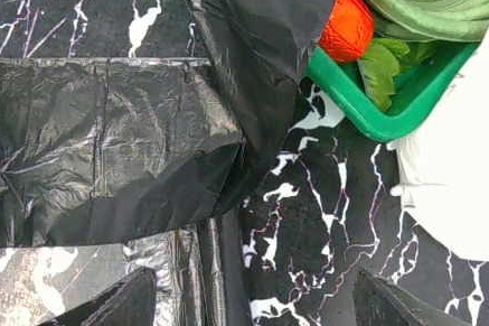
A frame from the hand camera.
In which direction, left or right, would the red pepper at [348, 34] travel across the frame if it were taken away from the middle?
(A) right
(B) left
A

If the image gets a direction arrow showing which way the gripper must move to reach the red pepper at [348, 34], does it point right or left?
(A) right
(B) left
A

